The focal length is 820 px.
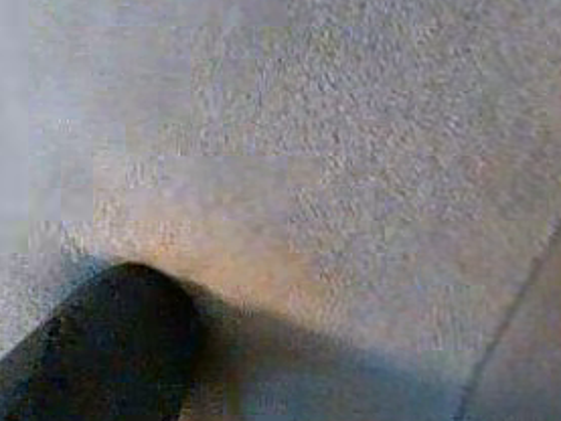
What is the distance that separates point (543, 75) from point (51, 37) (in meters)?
0.053

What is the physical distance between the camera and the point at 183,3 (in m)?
0.082

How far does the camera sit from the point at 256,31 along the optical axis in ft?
0.267

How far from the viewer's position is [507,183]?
0.081 m

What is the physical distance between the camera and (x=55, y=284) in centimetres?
10.1

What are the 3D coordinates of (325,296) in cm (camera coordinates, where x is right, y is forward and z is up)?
(0.5, 8.6, -0.9)

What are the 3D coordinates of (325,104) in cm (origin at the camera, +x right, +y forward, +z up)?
(0.5, 8.4, 1.1)

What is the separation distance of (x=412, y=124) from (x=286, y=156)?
0.043ft

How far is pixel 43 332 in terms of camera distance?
8.5 cm

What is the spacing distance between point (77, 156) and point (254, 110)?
23 millimetres

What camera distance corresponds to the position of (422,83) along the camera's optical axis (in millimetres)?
81

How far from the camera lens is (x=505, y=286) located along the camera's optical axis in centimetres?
8.4

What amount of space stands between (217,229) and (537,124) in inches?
1.37

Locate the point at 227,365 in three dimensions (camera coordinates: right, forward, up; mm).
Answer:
(-6, 94, -18)

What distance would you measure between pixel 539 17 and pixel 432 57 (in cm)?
1.1

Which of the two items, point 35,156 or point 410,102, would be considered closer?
point 410,102

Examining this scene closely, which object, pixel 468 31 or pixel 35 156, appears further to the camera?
pixel 35 156

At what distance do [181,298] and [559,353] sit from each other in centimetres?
4.2

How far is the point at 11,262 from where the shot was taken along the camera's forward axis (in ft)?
0.354

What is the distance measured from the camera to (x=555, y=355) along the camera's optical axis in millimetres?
86
